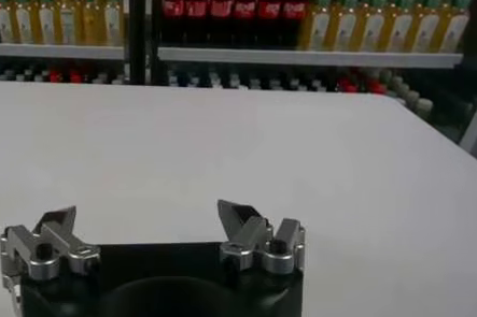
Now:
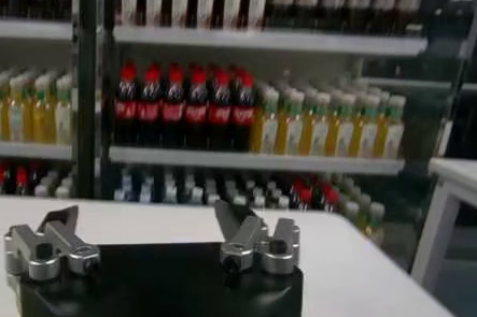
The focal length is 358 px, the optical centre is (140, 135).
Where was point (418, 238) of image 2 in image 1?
[462, 133]
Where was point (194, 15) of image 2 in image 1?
out of view
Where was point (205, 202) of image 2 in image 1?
hidden
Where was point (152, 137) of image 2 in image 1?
[200, 35]
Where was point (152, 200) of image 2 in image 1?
hidden
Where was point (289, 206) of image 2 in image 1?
hidden
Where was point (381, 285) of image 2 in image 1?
[422, 147]
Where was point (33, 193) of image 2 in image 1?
hidden
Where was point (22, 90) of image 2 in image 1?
out of view
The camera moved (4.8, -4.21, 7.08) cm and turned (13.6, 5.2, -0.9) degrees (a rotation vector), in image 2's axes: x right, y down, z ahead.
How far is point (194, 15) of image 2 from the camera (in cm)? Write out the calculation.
Same point in image 1: out of view, so can't triangulate
Depth: about 103.7 cm
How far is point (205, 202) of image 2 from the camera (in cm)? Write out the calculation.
Same point in image 1: hidden, so can't triangulate
Depth: about 113.7 cm
